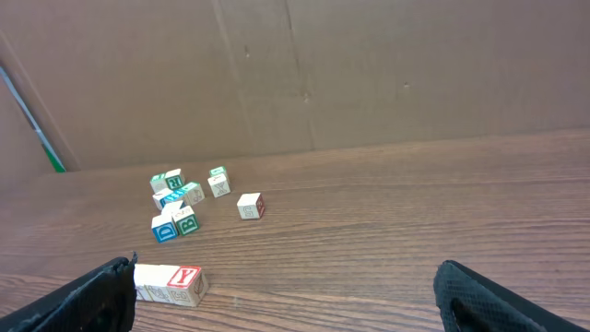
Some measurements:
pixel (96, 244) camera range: 0.494 meters.
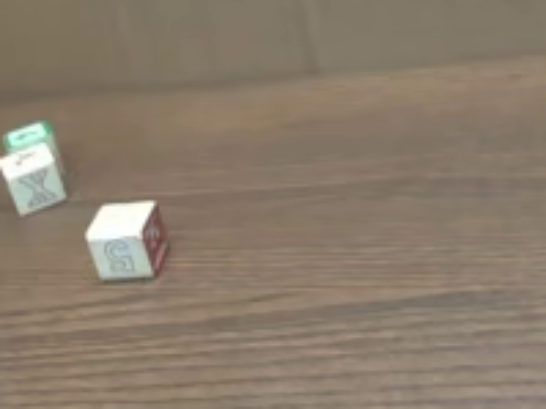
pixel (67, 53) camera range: 0.700 meters.
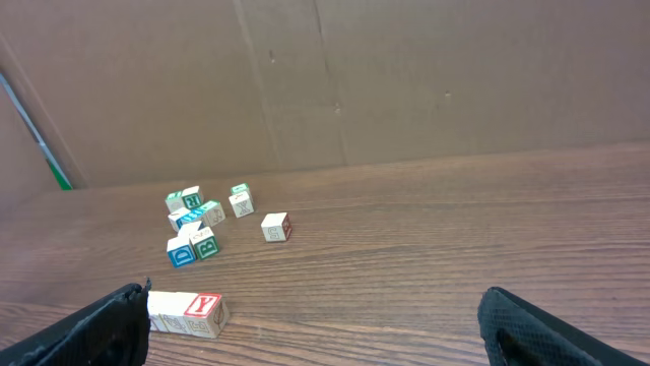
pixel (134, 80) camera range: 0.716 meters.
